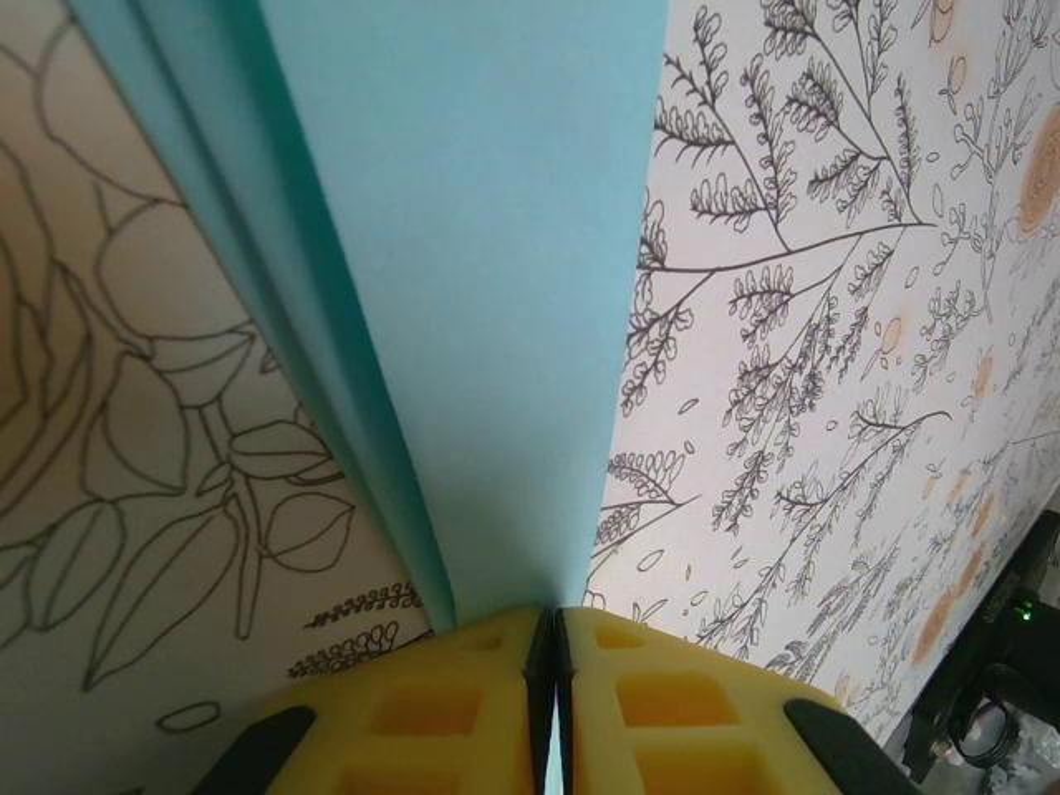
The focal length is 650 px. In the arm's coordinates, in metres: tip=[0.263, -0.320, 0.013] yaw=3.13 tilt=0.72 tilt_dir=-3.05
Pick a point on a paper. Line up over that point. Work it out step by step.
Paper: at (833, 464)
Where the gripper would land: (541, 629)
Error right in the image ~ 0.091 m
Error up in the image ~ -0.005 m (measured parallel to the ground, though from here the point appears above the landing spot)
Image right, in the arm's axes = (cos(yaw), sin(yaw)) = (cos(3.13), sin(3.13)) = (-1.000, 0.012)
Image up, in the arm's axes = (-sin(yaw), cos(yaw)) = (-0.012, -1.000)
Move = error right * image right + error up * image up = 0.091 * (-1.000, 0.012) + (-0.005) * (-0.012, -1.000) = (-0.091, 0.006) m
Target = tip + move = (0.263, -0.320) + (-0.091, 0.006) = (0.172, -0.314) m
Length of the move = sqrt((-0.091)**2 + 0.006**2) = 0.091 m
Lined up before the move (within 0.02 m)? 0.091 >= 0.02, so no
